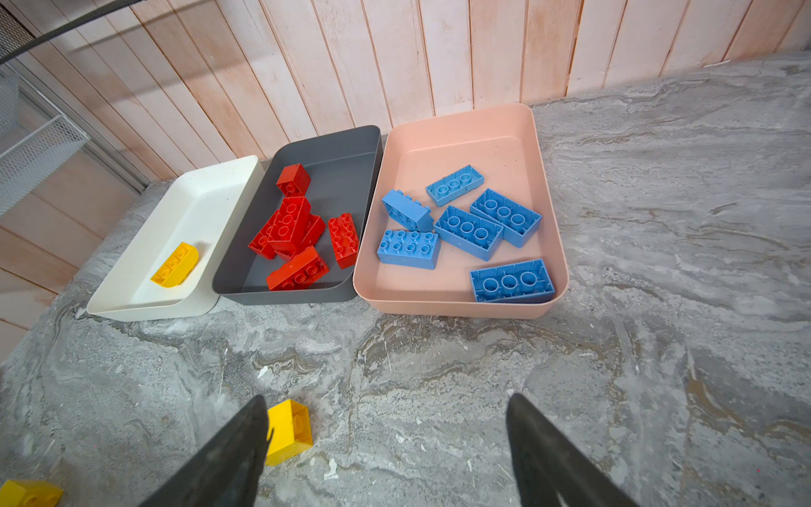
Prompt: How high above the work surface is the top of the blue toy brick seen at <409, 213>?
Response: approx. 1.4 in

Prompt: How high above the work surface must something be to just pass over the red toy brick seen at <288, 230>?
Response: approx. 2.1 in

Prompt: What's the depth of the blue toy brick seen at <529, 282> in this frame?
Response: approx. 10.1 in

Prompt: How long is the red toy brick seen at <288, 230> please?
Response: approx. 2.9 in

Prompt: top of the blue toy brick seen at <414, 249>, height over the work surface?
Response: approx. 1.1 in

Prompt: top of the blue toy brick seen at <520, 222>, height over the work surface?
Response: approx. 1.1 in

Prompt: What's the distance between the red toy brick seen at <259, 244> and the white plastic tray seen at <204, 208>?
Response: approx. 8.6 in

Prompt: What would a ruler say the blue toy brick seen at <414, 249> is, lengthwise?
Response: approx. 2.6 in

